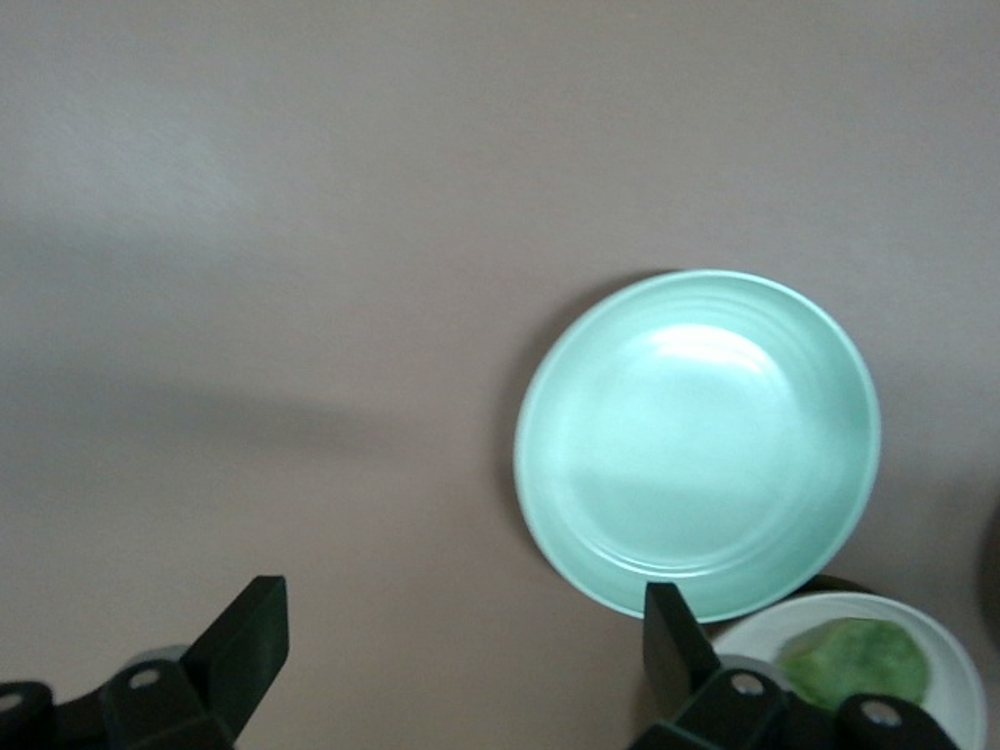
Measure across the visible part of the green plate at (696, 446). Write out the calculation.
True size ~ 19.7 cm
Edges: (517, 431), (877, 458)
Apparent size = sqrt((877 - 517)**2 + (458 - 431)**2) = 361 px
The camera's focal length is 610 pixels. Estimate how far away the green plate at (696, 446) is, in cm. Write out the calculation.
Distance from the camera = focal length * true size / apparent size = 610 * 19.7 / 361 = 33.3 cm
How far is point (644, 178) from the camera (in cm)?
32.4
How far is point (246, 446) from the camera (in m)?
0.339
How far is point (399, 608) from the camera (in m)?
0.362
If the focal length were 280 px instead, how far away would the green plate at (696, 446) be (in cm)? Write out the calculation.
Distance from the camera = focal length * true size / apparent size = 280 * 19.7 / 361 = 15.3 cm
